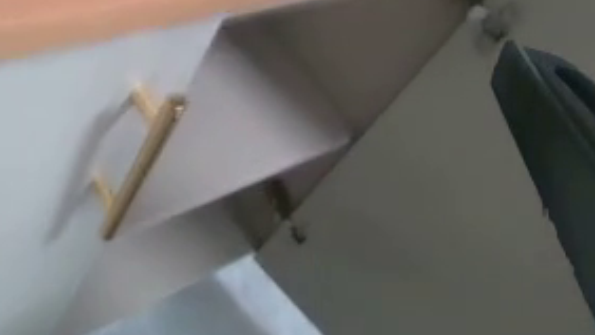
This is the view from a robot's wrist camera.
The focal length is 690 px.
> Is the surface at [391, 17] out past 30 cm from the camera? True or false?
True
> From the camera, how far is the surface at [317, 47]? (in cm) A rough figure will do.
81
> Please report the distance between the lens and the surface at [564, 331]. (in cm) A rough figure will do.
76
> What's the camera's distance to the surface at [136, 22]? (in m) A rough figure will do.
0.28
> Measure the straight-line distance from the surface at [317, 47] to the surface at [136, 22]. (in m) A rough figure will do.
0.55
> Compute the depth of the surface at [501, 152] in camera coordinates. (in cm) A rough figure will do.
71
